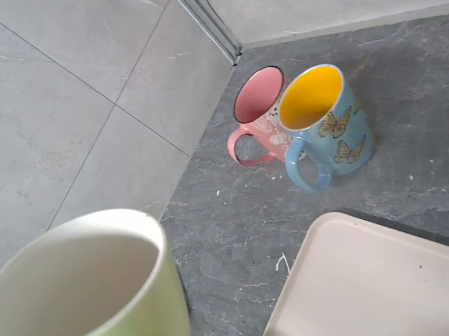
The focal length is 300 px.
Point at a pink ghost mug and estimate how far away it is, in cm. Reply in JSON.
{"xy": [256, 104], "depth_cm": 45.0}
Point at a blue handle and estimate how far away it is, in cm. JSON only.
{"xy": [294, 153], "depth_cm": 34.7}
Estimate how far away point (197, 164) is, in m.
0.66
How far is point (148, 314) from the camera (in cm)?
12.2
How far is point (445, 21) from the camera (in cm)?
39.6
